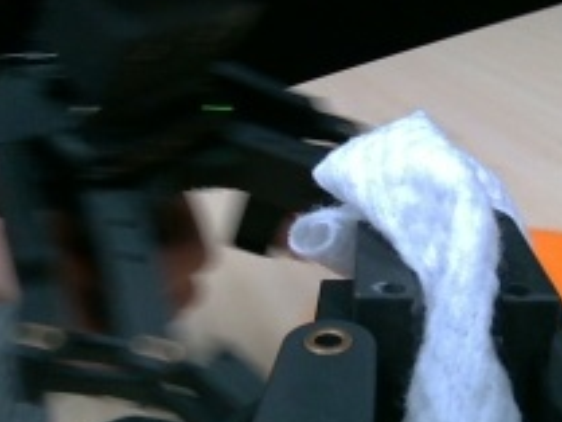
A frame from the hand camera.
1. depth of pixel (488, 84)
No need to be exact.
That's 0.48m.
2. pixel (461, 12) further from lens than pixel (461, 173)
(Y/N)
Y
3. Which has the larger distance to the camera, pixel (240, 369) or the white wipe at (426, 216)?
I think pixel (240, 369).
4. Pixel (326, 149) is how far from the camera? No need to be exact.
0.18m.
